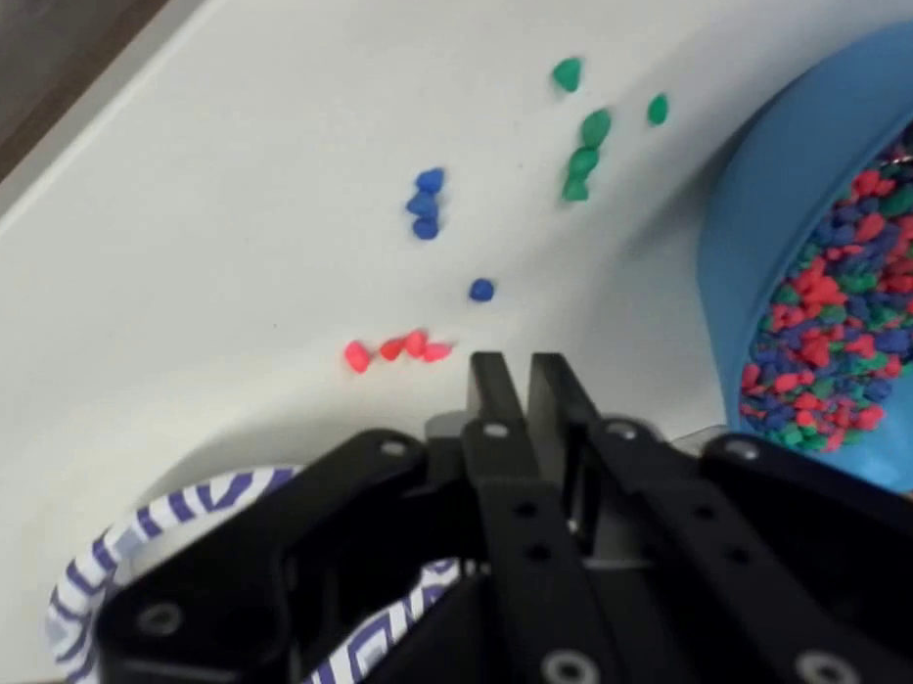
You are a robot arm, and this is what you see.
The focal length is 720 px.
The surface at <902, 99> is 6 centimetres above the tabletop.
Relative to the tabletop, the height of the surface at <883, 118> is 6 centimetres.
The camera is 19 centimetres above the tabletop.
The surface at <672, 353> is 0 centimetres above the tabletop.
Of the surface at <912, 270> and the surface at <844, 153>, the surface at <912, 270> is lower.
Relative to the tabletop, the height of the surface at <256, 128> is 0 centimetres.
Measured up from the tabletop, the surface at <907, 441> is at 5 centimetres.
